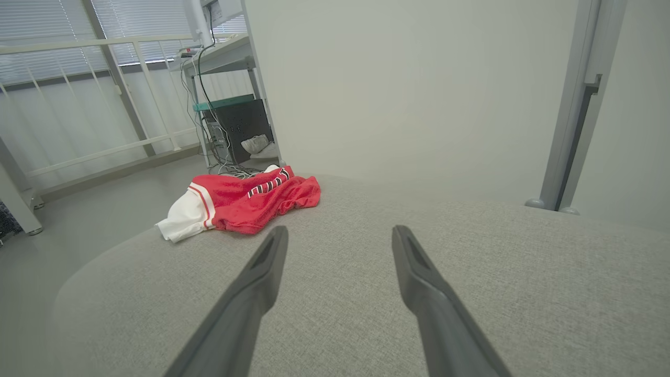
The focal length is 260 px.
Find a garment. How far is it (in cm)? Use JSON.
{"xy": [268, 194], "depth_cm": 39.2}
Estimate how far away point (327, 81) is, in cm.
83.6
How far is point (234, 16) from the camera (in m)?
1.208
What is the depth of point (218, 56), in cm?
132.4
